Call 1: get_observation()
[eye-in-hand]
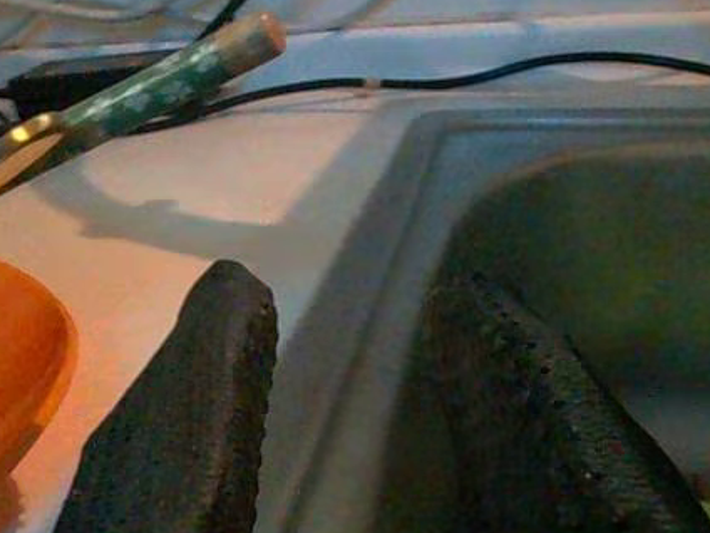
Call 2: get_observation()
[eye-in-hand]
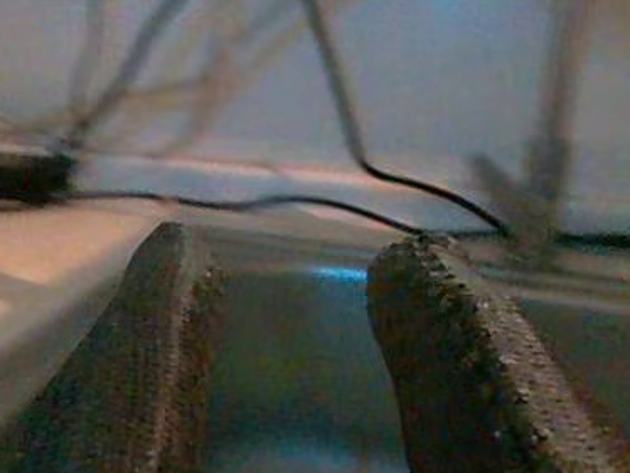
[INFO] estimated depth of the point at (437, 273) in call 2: 9.0 cm
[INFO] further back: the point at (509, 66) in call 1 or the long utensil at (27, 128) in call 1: the point at (509, 66) in call 1
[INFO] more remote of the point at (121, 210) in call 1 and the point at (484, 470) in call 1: the point at (121, 210) in call 1
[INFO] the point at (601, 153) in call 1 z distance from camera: 31.4 cm
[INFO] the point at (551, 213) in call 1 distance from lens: 30.5 cm
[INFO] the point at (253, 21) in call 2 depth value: 50.1 cm
